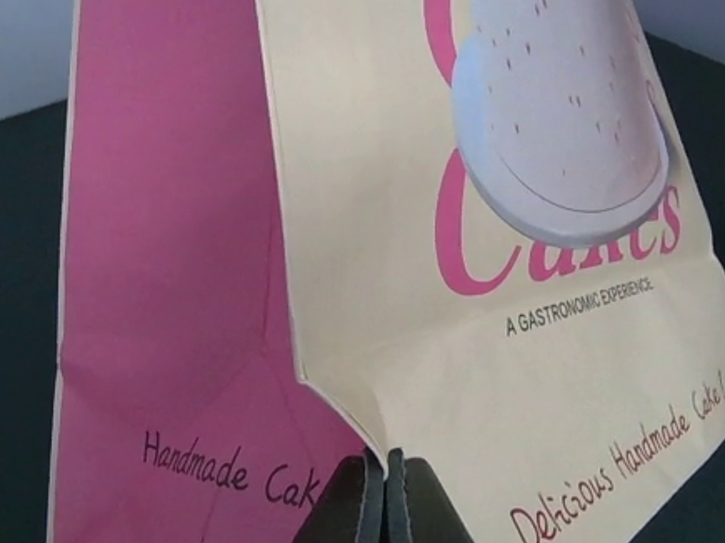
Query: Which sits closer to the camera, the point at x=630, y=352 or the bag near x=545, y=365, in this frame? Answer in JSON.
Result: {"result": "bag near x=545, y=365"}
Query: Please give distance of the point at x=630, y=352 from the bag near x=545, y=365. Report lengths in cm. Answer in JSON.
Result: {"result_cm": 4.0}
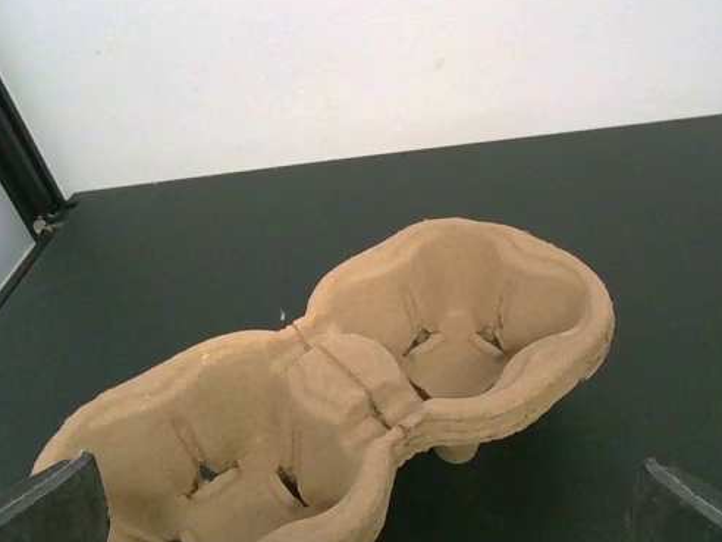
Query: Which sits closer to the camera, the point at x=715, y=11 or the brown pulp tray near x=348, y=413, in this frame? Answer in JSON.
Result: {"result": "brown pulp tray near x=348, y=413"}
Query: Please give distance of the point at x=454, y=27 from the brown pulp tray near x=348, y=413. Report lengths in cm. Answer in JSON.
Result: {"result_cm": 34.6}
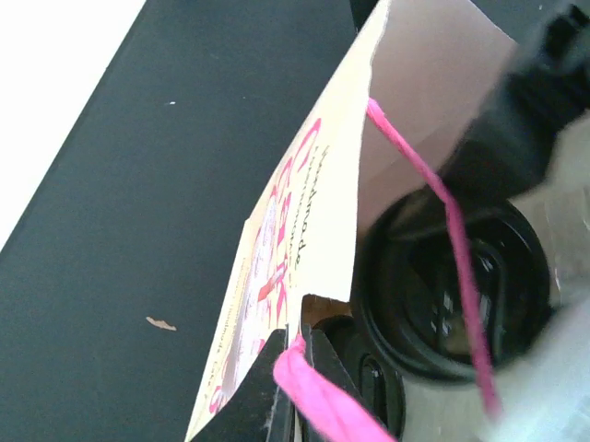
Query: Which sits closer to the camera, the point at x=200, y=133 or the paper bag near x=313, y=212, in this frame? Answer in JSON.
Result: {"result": "paper bag near x=313, y=212"}
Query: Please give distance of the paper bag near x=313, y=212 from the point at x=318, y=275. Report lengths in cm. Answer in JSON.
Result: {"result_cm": 2.2}
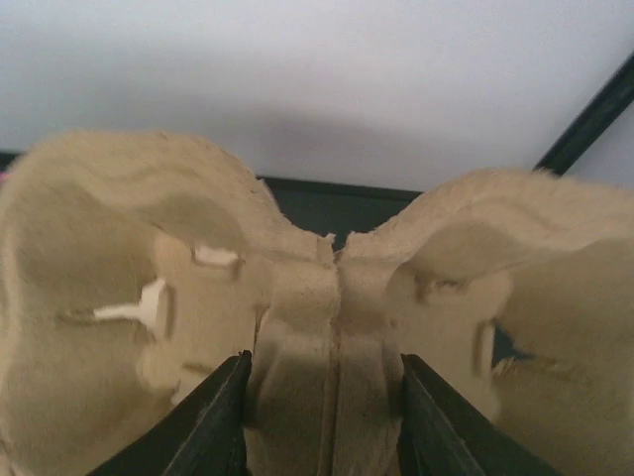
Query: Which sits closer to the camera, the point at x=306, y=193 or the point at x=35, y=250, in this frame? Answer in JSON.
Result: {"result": "point at x=35, y=250"}
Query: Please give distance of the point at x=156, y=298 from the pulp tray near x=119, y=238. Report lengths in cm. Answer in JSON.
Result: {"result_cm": 2.5}
